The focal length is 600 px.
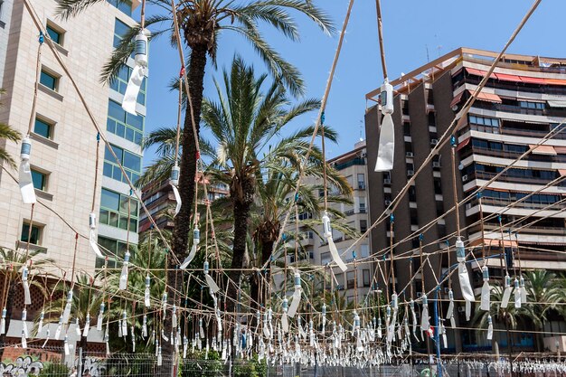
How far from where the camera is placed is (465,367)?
27516 mm

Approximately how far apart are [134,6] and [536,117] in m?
32.8

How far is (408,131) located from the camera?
173 feet

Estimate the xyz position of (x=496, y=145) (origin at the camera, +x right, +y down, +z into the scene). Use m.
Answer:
(16.99, -3.45, 47.78)

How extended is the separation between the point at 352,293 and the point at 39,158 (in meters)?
34.7

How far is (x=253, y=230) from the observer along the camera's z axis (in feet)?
76.1

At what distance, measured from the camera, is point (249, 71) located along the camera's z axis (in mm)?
17422

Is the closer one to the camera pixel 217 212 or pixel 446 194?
pixel 217 212

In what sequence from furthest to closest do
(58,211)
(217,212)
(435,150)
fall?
(58,211), (217,212), (435,150)

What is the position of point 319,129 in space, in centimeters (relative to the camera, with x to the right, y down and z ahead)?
(105, -169, 1730)

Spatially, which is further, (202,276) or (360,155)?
(360,155)

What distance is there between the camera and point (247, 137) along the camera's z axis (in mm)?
17812

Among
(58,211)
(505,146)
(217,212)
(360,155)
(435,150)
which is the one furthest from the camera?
(360,155)

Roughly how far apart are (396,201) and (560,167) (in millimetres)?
44949

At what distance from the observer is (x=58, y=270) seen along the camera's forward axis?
84.8 feet

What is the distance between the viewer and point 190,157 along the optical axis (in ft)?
42.3

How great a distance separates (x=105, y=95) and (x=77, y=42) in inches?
112

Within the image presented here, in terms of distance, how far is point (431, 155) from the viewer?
6.59 metres

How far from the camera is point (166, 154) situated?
59.6 feet

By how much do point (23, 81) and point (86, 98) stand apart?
4.26 m

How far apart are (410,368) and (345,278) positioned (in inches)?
1169

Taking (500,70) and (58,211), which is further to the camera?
(500,70)

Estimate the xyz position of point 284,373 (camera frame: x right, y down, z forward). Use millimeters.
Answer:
(50, 6852, 22234)
